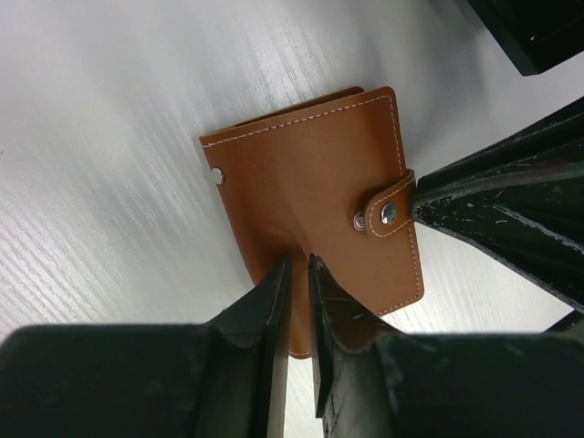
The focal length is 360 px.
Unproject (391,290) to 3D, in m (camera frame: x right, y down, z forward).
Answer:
(0.047, 0.035, 0.176)

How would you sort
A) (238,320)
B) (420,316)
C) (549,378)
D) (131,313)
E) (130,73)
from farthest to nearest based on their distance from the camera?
(420,316)
(131,313)
(130,73)
(238,320)
(549,378)

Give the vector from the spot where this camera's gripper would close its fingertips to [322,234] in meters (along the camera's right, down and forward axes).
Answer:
(0.010, -0.013, 0.005)

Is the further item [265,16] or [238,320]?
[265,16]

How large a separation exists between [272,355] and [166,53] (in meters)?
0.114

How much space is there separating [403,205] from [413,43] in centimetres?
7.3

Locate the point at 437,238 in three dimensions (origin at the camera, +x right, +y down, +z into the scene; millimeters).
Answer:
(77, 10, 193)

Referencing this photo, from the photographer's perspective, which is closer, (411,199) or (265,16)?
(265,16)

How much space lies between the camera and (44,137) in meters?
0.123

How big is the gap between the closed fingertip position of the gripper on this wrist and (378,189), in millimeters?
48

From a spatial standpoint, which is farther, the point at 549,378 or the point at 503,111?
the point at 503,111

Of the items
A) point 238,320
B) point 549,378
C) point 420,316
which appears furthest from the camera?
point 420,316

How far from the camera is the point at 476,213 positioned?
138 mm

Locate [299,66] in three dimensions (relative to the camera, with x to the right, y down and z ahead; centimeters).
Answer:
(0.1, -6.3, 14.5)

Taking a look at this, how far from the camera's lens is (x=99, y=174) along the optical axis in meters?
0.132

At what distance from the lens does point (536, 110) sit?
191 mm

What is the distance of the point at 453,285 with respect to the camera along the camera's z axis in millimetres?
206

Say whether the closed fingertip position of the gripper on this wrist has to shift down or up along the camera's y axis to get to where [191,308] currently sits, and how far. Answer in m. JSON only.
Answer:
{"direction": "down", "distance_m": 0.020}

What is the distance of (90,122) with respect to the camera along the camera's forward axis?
126mm

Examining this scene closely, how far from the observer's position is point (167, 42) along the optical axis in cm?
12.8

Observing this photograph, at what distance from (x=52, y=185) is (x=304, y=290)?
4.19 inches

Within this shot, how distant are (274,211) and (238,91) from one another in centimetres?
4.9

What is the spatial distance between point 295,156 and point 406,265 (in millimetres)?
79

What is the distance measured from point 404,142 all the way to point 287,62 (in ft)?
0.221

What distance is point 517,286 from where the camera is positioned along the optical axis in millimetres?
225

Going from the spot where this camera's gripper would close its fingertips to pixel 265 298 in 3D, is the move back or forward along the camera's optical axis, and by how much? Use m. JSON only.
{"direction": "back", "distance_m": 0.052}

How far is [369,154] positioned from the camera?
151 millimetres
